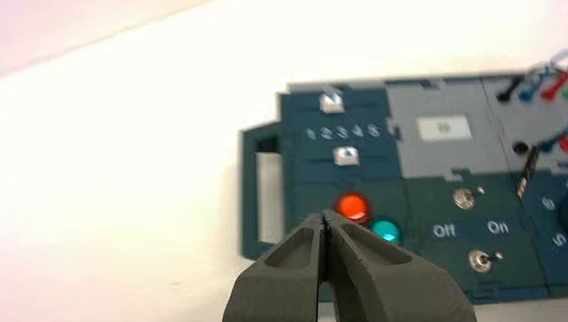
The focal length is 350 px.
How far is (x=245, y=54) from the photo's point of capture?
0.47 metres

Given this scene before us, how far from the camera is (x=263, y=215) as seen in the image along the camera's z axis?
13.40 inches

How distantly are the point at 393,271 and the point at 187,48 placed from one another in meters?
0.46

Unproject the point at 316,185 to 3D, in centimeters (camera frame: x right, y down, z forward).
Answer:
(3.0, 2.2, 31.1)

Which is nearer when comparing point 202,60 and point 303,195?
point 303,195

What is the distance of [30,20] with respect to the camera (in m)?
0.43

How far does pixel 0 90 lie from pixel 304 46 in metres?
0.41

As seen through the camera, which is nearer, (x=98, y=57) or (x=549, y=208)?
(x=549, y=208)

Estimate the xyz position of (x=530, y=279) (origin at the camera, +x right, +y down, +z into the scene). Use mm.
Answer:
(200, 96, 268)

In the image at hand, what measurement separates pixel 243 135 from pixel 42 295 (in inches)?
10.53

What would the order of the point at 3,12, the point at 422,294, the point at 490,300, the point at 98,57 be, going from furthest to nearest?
1. the point at 98,57
2. the point at 3,12
3. the point at 490,300
4. the point at 422,294

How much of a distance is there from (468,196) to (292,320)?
282mm

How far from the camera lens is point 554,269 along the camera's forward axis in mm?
270

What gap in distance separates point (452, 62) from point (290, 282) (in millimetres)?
445

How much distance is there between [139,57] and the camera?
0.48 metres

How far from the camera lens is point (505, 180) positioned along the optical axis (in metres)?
0.30

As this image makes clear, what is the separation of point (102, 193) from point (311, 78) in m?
0.28

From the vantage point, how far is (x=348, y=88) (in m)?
0.35

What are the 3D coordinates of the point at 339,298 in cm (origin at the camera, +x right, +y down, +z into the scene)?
(1.8, 4.5, 11.2)

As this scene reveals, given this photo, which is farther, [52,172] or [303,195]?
[52,172]

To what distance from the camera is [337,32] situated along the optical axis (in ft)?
1.54

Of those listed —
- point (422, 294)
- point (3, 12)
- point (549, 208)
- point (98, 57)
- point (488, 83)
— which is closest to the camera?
point (422, 294)

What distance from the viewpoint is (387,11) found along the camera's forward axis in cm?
47.8
